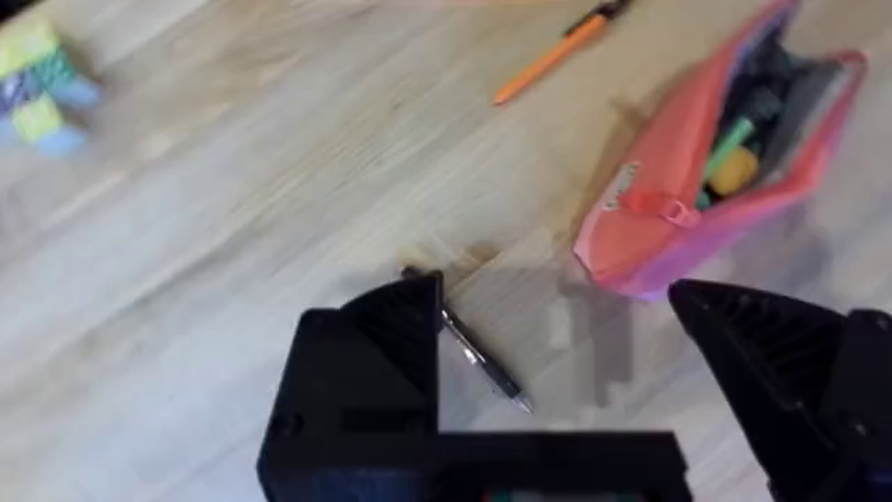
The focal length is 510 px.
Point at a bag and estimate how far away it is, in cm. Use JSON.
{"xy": [648, 236], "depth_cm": 31.9}
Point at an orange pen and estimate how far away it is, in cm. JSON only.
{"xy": [590, 25], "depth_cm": 41.3}
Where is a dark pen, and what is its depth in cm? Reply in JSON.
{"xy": [481, 360], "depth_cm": 38.4}
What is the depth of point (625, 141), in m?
0.409
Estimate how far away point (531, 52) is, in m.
0.420
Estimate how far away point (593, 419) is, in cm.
38.2
